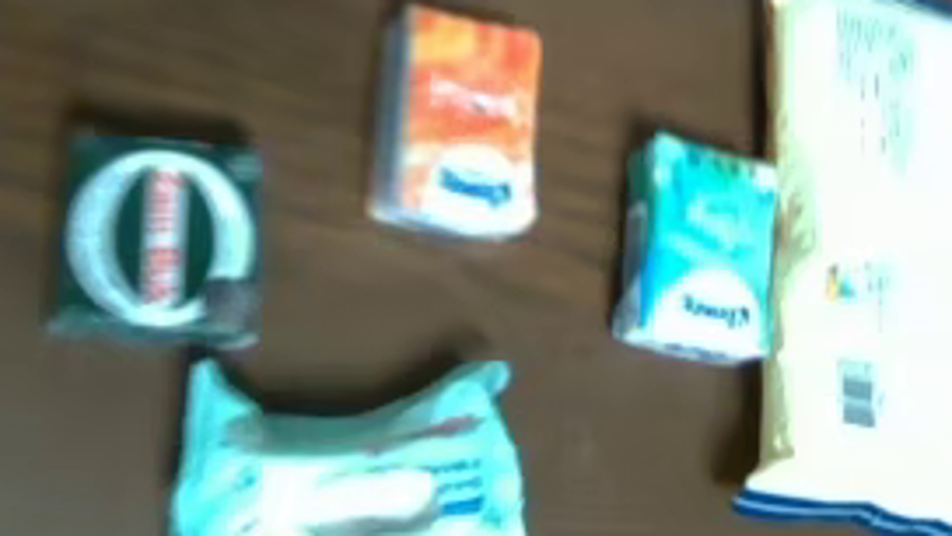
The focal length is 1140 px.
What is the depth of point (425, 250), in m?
0.407
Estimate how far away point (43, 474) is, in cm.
35.5
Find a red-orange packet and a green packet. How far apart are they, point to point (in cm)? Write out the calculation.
Red-orange packet: at (453, 117), depth ≈ 38.5 cm
Green packet: at (159, 222), depth ≈ 35.7 cm
Difference in the image plane ≈ 10.2 cm
Depth difference = 38.5 - 35.7 = 2.8 cm
Straight-line distance = √(difference in the image plane² + depth difference²) = √(10.2² + 2.8²) = 10.6 cm
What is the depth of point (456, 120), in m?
0.386
